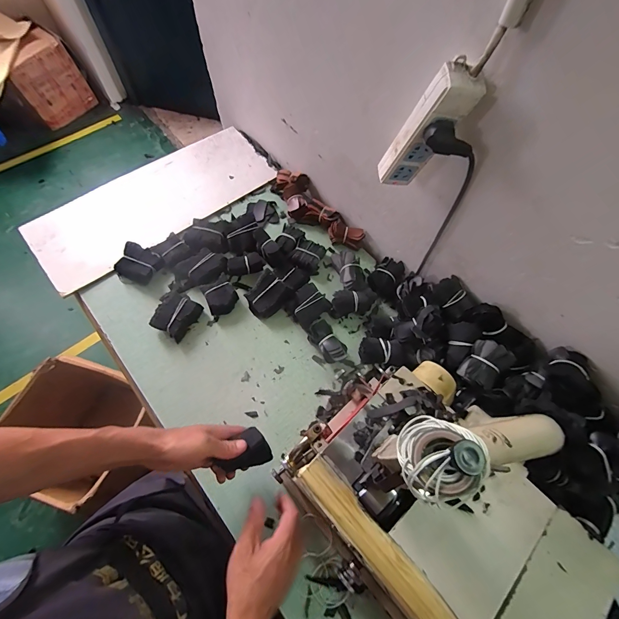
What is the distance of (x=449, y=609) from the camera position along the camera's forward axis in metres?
0.354

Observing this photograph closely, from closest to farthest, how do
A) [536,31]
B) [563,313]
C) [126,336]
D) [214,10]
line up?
[536,31] < [563,313] < [126,336] < [214,10]

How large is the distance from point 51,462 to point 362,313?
51.8 centimetres

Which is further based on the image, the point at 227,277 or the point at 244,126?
the point at 244,126

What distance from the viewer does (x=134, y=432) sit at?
393mm

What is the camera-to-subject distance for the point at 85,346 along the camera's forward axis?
1385 millimetres

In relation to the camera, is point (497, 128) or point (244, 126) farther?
point (244, 126)

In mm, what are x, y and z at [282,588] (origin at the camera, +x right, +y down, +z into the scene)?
(-32, 327, 381)

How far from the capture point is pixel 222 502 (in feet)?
1.683

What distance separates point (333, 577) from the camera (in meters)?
0.476

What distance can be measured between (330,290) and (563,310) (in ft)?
1.281

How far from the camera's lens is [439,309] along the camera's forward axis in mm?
590

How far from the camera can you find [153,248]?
690mm

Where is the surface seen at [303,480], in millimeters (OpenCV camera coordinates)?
(-8, 218, 417)

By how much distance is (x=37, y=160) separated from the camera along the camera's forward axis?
74.89 inches

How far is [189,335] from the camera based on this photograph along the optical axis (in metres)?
0.625

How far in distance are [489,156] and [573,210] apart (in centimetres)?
11.9

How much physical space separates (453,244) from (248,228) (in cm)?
41.1

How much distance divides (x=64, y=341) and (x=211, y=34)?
1342 mm

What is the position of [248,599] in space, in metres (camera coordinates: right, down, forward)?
(-0.066, 0.313, 0.352)

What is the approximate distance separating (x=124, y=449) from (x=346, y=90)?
639mm

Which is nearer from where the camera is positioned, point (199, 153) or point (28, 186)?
point (199, 153)

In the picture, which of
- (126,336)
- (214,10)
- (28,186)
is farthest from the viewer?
(28,186)
